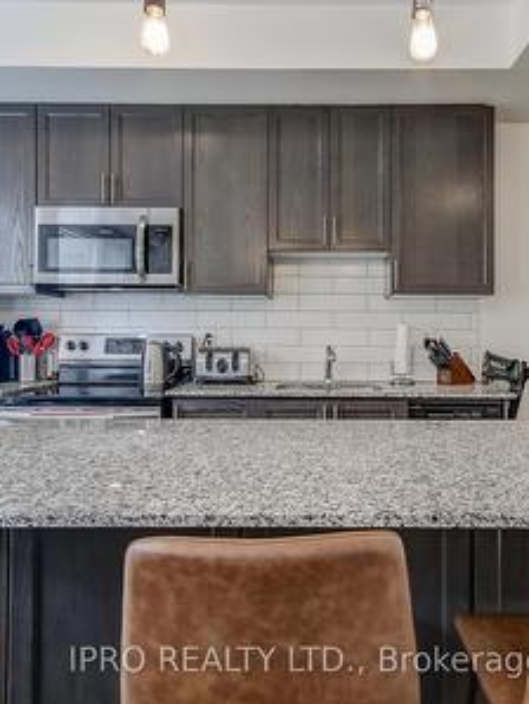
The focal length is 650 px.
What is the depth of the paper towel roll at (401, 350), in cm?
358.2
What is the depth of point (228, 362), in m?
3.53
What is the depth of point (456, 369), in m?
3.58
